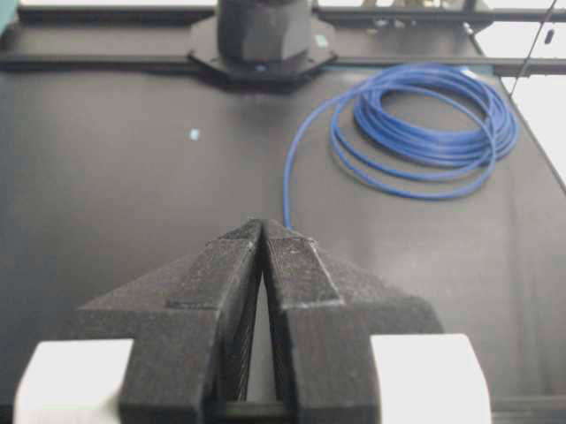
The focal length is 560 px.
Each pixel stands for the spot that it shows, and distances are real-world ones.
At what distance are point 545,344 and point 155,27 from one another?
603 millimetres

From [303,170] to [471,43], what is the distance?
0.35 m

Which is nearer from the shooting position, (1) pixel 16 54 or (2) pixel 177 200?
(2) pixel 177 200

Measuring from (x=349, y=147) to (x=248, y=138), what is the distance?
10.2cm

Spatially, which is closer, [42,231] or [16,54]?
[42,231]

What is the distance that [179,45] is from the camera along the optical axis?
70.6cm

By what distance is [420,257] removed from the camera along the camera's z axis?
0.44m

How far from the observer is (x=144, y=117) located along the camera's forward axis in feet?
1.96

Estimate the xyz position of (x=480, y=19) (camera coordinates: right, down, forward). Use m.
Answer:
(0.286, -0.260, 0.771)

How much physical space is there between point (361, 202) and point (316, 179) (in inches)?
1.98

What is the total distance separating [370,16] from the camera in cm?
76.8

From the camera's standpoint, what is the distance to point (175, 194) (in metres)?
0.49

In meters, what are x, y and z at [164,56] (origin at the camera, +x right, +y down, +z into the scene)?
(-0.129, -0.181, 0.671)

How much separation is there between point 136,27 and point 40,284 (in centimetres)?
45.2

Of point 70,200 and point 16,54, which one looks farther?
point 16,54

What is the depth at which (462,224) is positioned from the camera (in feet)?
1.54

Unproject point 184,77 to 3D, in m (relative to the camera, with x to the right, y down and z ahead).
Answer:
(-0.106, -0.158, 0.676)

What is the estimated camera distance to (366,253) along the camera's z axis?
17.34 inches

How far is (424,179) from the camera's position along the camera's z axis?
51.0 centimetres

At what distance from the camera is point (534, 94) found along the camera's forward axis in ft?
2.10

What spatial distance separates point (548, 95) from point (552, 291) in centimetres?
31.7
